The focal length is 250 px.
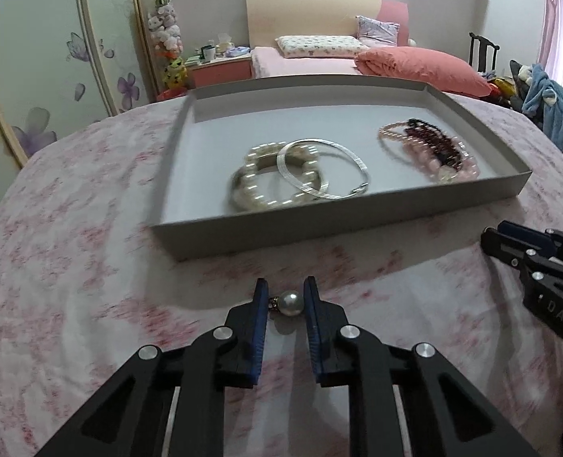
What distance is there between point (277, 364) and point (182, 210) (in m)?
0.121

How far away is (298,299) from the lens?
0.398 feet

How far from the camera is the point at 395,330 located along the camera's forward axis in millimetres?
113

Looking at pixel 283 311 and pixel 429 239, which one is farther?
pixel 429 239

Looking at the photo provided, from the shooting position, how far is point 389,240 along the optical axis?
5.84 inches

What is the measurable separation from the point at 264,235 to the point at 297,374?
2.99 inches

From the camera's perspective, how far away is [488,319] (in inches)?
4.21

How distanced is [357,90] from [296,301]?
0.276 meters

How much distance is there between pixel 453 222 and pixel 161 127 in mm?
320

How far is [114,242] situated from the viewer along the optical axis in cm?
15.5

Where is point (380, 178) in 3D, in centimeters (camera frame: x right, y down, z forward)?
(7.9, -4.0, 18.4)

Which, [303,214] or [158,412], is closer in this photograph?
[158,412]

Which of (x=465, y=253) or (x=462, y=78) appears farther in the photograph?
(x=462, y=78)

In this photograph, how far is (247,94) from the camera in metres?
0.259

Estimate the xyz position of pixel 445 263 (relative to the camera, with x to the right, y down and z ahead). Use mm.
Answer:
(107, 24, 135)

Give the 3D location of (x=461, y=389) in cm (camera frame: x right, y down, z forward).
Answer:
(4.8, 4.4, 4.3)

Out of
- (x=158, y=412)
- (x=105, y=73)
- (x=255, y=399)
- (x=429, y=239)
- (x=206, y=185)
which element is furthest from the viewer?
(x=105, y=73)

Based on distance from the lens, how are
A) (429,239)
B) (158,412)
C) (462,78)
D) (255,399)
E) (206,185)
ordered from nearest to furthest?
(158,412) → (255,399) → (429,239) → (206,185) → (462,78)

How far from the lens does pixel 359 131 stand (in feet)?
0.755

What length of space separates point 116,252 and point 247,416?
0.451 feet

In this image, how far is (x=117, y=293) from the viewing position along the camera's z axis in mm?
129

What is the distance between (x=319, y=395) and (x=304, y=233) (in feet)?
0.293

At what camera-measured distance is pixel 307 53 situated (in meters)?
1.407
